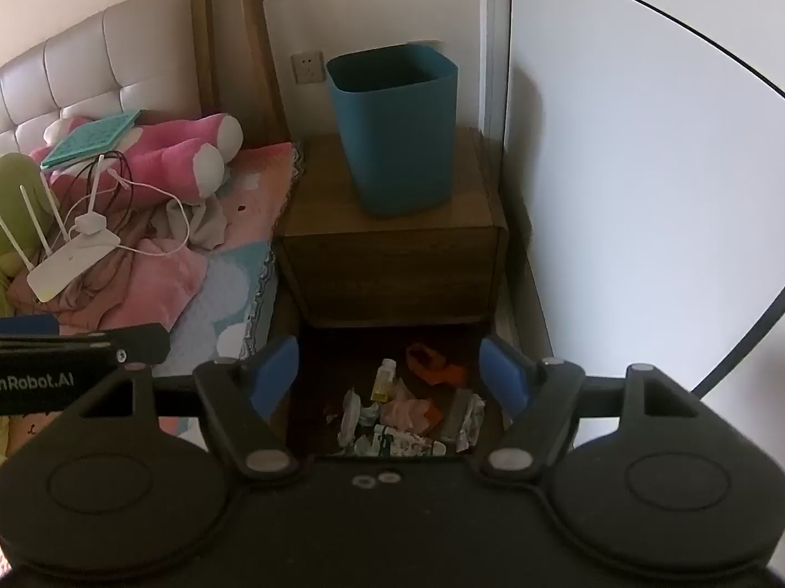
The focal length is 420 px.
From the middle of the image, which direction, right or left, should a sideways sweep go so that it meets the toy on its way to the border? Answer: left
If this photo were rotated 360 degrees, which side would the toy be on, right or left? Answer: left
